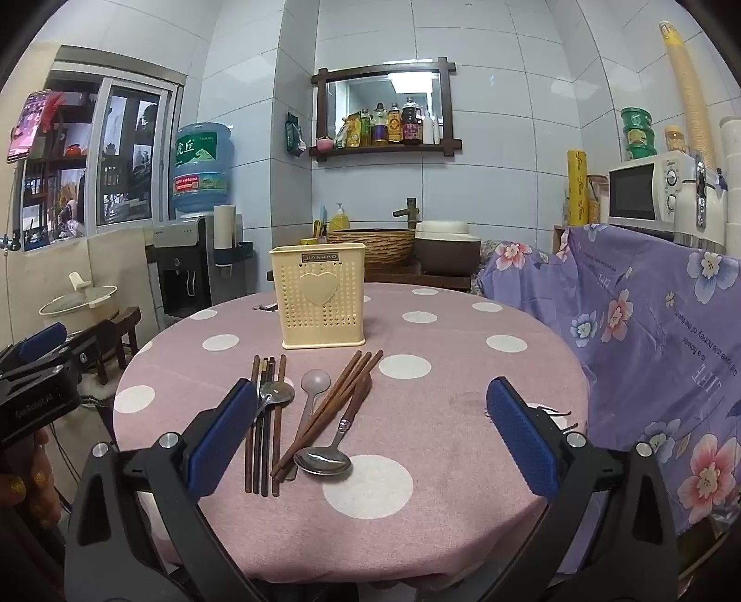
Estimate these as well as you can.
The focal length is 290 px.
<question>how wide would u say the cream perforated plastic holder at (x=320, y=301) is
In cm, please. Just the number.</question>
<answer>13.0</answer>
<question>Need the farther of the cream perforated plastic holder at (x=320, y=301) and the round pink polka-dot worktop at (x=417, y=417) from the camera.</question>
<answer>cream perforated plastic holder</answer>
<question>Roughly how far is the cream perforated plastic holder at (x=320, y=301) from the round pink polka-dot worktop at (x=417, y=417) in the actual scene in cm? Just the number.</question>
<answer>22.5</answer>
